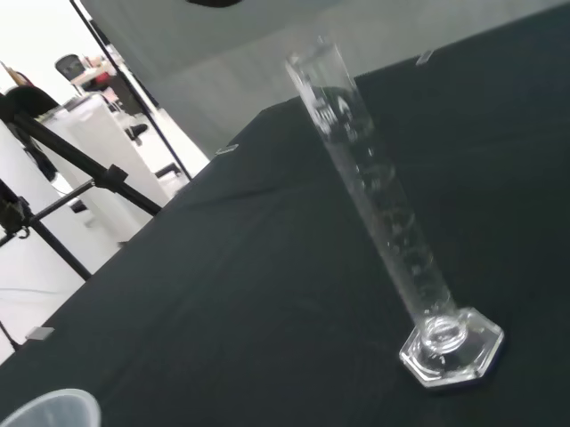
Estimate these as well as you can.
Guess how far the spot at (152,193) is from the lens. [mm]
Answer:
2842mm
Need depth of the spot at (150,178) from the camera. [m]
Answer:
2.829m
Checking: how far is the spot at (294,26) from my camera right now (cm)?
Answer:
163.6cm
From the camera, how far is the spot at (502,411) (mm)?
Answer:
292mm
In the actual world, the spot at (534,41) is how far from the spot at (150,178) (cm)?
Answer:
237.0cm
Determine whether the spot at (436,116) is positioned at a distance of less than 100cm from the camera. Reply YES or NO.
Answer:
YES
